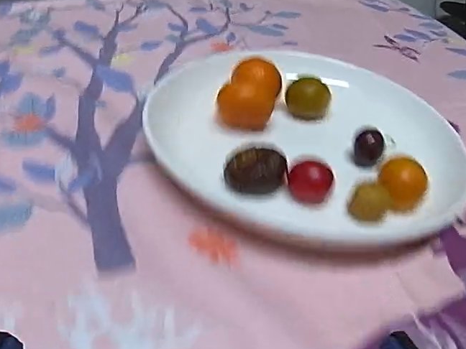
> the red cherry tomato at 311,179 broader than 2 inches
No
> Which sits closer to the camera, the red cherry tomato at 311,179 or the white plate at 188,137, in this frame?
The red cherry tomato
